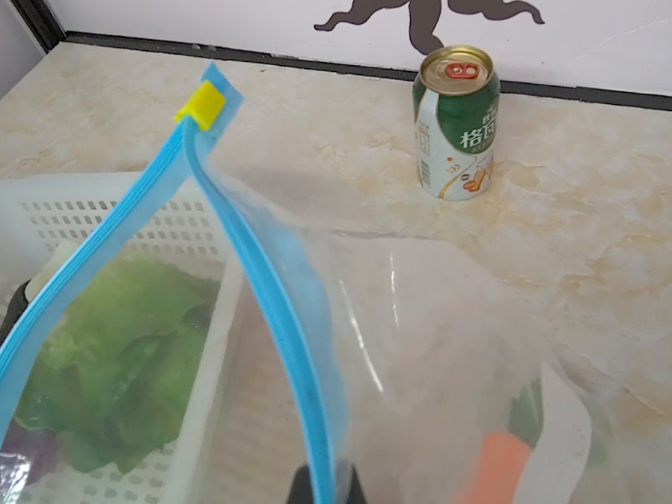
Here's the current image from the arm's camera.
Longest side of the green-and-white drink can — how long? 11.7 centimetres
is the green-and-white drink can thinner than 3 centimetres across
True or false? False
How far off is the green-and-white drink can from whoever took this picture? 36.8 centimetres
